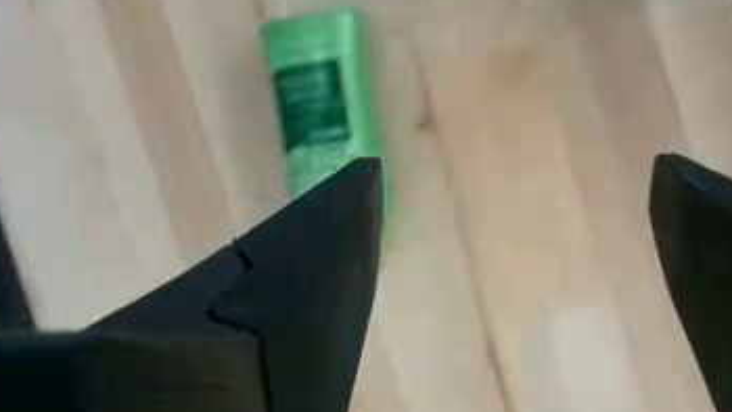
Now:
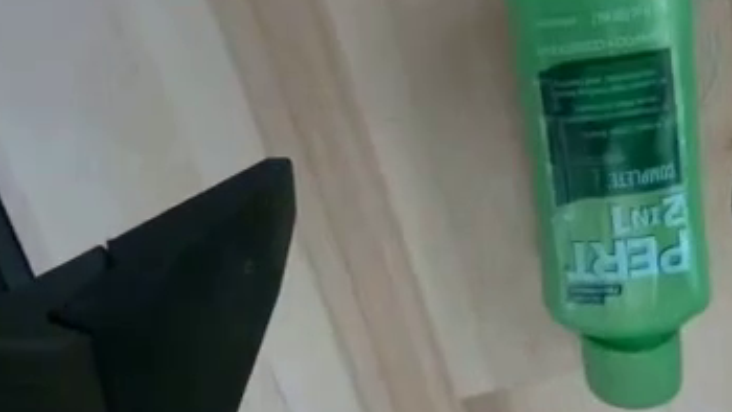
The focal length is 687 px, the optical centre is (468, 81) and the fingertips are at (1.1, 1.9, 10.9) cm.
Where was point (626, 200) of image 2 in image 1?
[320, 146]
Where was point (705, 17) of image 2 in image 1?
[395, 48]
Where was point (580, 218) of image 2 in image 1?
[297, 158]
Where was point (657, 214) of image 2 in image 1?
[338, 155]
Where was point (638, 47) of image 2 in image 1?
[324, 59]
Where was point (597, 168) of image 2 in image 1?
[302, 128]
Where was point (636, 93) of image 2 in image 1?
[322, 85]
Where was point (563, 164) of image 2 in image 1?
[287, 126]
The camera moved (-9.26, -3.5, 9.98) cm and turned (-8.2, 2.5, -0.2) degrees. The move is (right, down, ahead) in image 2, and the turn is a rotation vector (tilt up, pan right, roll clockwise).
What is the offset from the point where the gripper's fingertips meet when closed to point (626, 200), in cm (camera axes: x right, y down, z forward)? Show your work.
Same point in image 1: (320, 146)
Lens distortion: small
Corrected for the turn = (320, 146) rotated by (8.2, -2.5, 0.2) degrees = (289, 47)
Parallax in x = 289 - 626 = -337 px
Pixels from centre = 289 - 468 = -179 px
Depth = (focal length * move right - pixels from centre * move ahead) / parallax = (687 * (-9.26) - (-179) * 9.98) / (-337) = (-6361.62 - (-1786.42)) / (-337) = -4575.2 / (-337) = 13.6 cm
Right of the camera = (x - centre x) * depth / focal length = (626 - 468) * 13.6 / 687 = 3.1 cm
Down from the camera = (y - centre y) * depth / focal length = (200 - 81) * 13.6 / 687 = 2.4 cm
Offset = (right, down, depth) - fingertips = (3.1, 2.4, 13.6) - (1.1, 1.9, 10.9) = (2.0, 0.5, 2.7) cm
Would closing now pinch that exact spot? no
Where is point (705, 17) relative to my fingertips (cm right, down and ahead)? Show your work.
Same point in image 1: (395, 48)
Lens distortion: small
Corrected for the turn = (395, 48) rotated by (8.2, -2.5, 0.2) degrees = (363, -53)
Parallax in x = 363 - 705 = -342 px
Pixels from centre = 363 - 468 = -105 px
Depth = (focal length * move right - pixels from centre * move ahead) / parallax = (687 * (-9.26) - (-105) * 9.98) / (-342) = (-6361.62 - (-1047.9)) / (-342) = -5313.72 / (-342) = 15.5 cm
Right of the camera = (x - centre x) * depth / focal length = (705 - 468) * 15.5 / 687 = 5.3 cm
Down from the camera = (y - centre y) * depth / focal length = (17 - 81) * 15.5 / 687 = -1.4 cm
Offset = (right, down, depth) - fingertips = (5.3, -1.4, 15.5) - (1.1, 1.9, 10.9) = (4.2, -3.3, 4.6) cm
Would closing now pinch that exact spot? no
